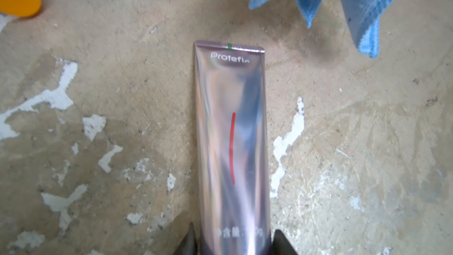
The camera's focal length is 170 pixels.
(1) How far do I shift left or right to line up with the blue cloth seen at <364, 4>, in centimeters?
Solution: 7.5 right
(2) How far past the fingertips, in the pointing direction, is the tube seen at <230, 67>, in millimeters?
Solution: 64
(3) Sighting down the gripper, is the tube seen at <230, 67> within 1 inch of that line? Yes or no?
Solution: No.
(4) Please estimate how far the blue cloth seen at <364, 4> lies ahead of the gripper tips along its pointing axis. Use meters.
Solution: 0.062
